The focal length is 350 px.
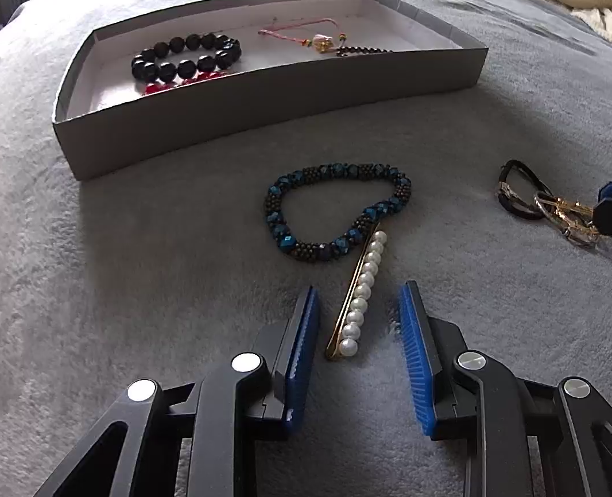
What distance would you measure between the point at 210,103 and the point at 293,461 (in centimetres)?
15.5

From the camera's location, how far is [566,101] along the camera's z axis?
0.760 ft

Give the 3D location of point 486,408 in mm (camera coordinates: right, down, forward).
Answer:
(35, 34, 60)

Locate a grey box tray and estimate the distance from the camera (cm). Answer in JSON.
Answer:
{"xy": [275, 99], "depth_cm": 17.5}

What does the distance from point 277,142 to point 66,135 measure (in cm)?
11.1

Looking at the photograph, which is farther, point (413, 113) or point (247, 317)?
point (413, 113)

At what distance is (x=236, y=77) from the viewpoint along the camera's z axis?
155 millimetres

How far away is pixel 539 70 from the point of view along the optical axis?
0.27m

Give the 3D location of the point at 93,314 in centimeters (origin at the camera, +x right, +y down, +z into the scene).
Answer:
(-8.1, 2.7, 11.6)

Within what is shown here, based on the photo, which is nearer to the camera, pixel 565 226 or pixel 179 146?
pixel 565 226

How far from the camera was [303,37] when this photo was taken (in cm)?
27.6

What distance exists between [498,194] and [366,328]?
100 mm

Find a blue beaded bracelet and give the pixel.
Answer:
(337, 208)

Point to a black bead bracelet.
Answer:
(186, 57)

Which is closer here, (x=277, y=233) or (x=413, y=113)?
(x=277, y=233)

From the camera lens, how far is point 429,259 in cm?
13.3

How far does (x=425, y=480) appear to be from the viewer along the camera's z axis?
77 millimetres

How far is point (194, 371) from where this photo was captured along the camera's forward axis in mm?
105

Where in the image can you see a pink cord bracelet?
(317,40)

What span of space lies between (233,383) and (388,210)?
0.10 m

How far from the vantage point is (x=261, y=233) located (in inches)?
5.59
